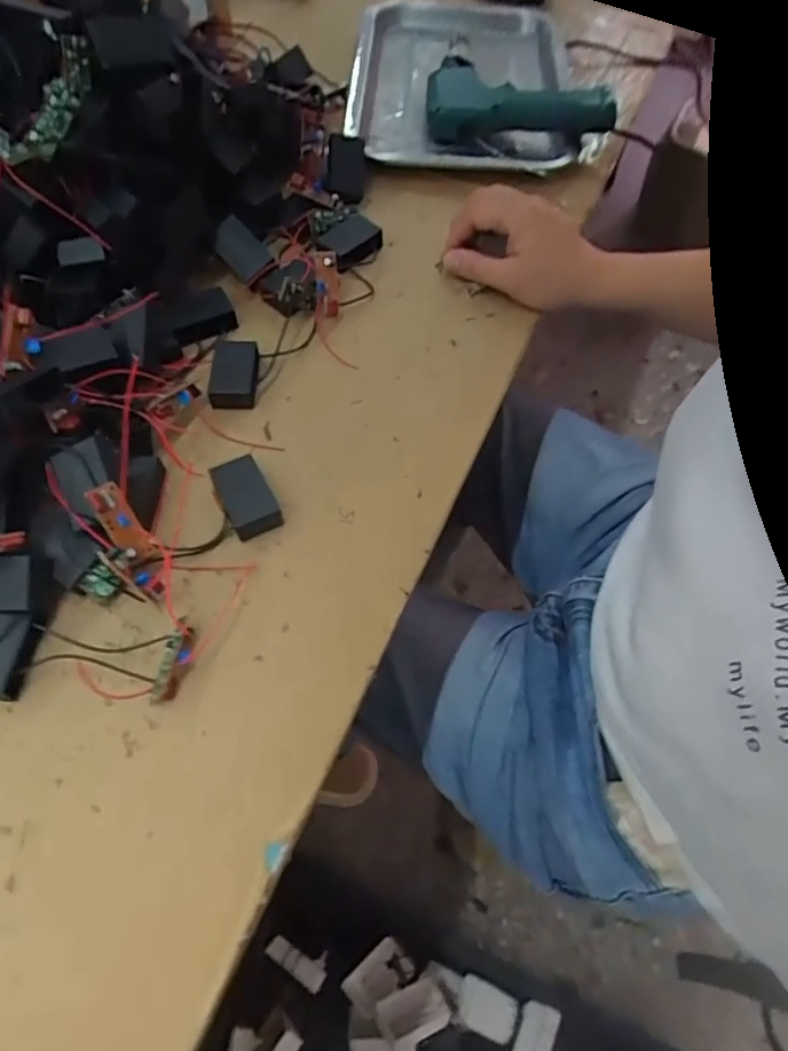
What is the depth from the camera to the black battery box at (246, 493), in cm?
38.8
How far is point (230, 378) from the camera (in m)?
0.420
